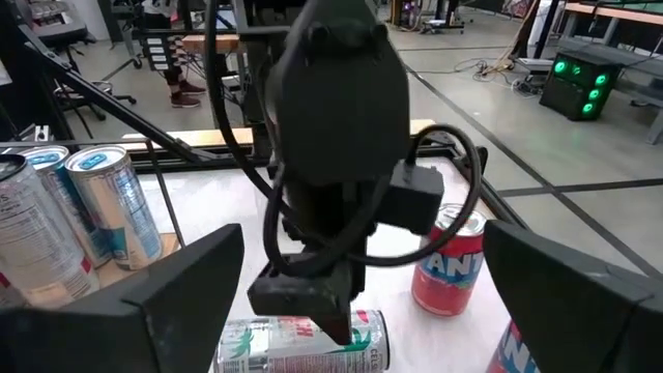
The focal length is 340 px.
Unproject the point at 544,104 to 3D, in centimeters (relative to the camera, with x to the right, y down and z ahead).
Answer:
(189.1, -73.1, 297.2)

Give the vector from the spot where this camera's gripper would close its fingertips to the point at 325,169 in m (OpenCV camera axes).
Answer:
(-0.013, -0.026, 0.038)

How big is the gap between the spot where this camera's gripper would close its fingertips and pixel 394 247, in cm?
37.9

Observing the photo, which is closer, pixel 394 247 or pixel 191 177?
pixel 394 247

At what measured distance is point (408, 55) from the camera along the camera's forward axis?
412.1 centimetres

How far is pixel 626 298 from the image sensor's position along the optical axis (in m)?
0.061

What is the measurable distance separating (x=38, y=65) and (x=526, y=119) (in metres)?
3.056

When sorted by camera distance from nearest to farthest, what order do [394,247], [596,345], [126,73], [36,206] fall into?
1. [596,345]
2. [36,206]
3. [394,247]
4. [126,73]

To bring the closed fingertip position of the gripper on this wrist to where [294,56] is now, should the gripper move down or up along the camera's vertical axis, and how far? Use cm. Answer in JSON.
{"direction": "up", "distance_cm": 6.9}

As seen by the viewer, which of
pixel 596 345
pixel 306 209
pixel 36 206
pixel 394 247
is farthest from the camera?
pixel 394 247

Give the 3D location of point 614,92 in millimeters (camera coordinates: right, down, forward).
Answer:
(2759, -913, 3251)

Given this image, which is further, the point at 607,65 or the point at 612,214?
the point at 607,65

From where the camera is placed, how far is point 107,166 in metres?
0.305

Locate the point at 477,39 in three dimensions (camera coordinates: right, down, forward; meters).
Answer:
(1.965, -1.973, 4.517)

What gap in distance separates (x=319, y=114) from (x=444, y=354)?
0.311 m

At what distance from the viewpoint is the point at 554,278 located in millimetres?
77

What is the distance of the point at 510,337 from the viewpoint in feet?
0.862

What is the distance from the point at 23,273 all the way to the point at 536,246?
1.233ft

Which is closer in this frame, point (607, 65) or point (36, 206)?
point (36, 206)

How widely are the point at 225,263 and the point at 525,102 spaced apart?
3.568m

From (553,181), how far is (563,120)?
1.061 m

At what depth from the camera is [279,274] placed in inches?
7.55

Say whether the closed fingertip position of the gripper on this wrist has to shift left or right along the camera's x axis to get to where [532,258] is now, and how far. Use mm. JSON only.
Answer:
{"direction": "right", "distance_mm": 40}

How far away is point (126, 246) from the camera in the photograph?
0.344 m

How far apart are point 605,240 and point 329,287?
191.6 cm

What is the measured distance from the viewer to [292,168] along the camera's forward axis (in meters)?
0.147

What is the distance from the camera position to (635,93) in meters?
2.758
